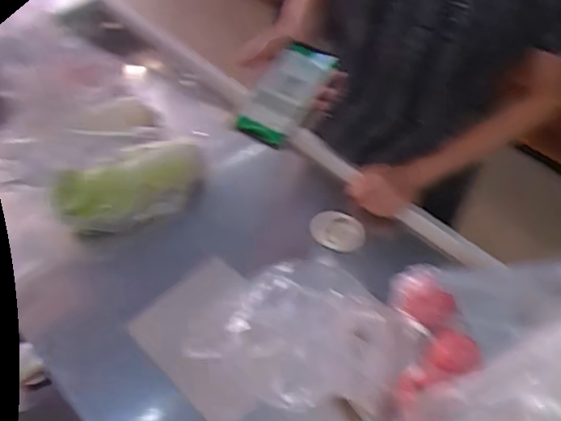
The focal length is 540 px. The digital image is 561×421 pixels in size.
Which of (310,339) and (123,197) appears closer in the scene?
(310,339)

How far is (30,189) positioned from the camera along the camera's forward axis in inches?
32.57

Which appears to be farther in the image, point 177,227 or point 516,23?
point 177,227

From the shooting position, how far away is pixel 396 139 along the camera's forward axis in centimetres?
83.0

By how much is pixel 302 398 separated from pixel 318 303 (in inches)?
4.28

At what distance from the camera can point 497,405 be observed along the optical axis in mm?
552

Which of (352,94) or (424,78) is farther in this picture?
(352,94)

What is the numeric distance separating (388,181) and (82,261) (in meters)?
0.510

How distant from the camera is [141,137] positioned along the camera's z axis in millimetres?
871

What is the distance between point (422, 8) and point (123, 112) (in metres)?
0.544

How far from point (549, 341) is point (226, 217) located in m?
0.508

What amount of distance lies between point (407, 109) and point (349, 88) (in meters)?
0.098

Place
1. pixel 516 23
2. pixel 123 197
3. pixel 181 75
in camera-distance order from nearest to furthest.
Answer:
pixel 516 23 < pixel 123 197 < pixel 181 75

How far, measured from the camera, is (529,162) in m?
1.791

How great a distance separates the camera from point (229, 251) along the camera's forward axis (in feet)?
2.830

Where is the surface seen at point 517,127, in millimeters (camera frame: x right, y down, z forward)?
(343, -120, 782)

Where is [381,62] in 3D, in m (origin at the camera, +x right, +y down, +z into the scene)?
(0.140, -0.206, 0.754)

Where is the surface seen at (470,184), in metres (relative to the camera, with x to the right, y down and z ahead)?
(0.315, -0.042, 0.894)

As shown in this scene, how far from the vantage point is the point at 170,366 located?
0.682 metres

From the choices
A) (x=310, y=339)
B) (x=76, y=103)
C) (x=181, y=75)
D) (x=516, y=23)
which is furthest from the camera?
(x=181, y=75)

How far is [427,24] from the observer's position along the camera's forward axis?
2.209ft

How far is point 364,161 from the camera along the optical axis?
34.81 inches

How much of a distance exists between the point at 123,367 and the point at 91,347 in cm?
7.2
